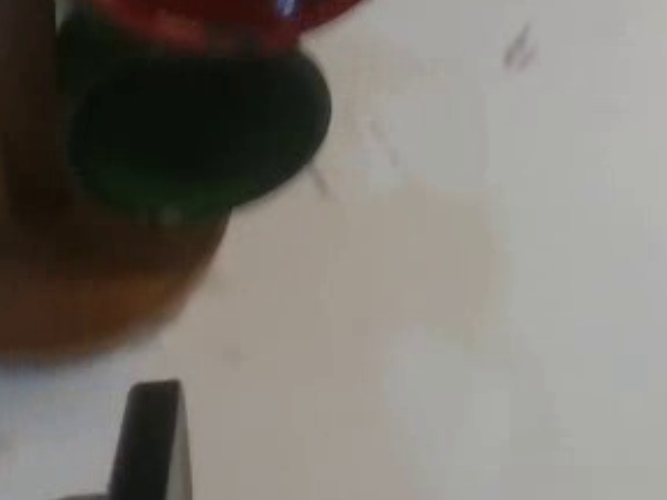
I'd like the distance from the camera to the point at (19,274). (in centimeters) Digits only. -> 51.1
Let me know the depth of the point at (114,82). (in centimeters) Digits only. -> 45.0
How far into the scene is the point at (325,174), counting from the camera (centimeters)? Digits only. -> 56.7
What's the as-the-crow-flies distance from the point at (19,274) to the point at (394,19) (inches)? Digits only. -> 8.2
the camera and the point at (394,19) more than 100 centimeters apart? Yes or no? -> no
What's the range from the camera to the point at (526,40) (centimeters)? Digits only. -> 61.5
